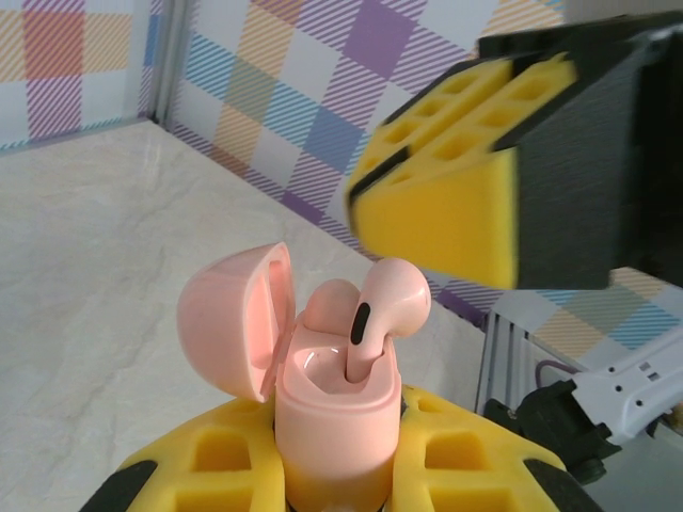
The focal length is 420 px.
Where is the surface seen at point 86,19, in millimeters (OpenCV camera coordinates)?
(-355, -339, 592)

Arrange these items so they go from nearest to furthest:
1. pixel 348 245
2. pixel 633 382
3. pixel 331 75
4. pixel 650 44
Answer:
pixel 650 44 → pixel 633 382 → pixel 331 75 → pixel 348 245

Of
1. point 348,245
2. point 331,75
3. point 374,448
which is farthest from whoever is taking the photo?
point 348,245

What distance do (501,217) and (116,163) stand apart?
0.67 meters

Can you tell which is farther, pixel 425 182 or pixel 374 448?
pixel 425 182

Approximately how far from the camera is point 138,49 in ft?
2.32

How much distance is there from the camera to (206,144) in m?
0.83

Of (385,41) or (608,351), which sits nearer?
(385,41)

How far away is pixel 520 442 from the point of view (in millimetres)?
66

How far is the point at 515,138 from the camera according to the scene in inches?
3.32

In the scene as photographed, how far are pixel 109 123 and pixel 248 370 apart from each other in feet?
2.66

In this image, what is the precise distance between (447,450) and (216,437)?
0.04 metres

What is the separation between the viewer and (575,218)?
0.10 metres

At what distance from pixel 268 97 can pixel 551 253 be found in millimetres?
723

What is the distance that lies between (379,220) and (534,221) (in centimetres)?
3.5

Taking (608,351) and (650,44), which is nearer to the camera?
(650,44)

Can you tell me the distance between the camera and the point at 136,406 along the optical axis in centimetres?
38.2

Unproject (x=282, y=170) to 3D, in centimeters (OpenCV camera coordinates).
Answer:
(-10.1, -16.5, 79.5)

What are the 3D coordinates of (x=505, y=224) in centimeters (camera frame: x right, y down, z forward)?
(3.7, -0.7, 9.1)

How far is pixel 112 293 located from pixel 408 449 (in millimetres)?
474

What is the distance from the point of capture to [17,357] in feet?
1.22

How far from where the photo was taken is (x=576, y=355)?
735 mm

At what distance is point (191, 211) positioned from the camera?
622mm
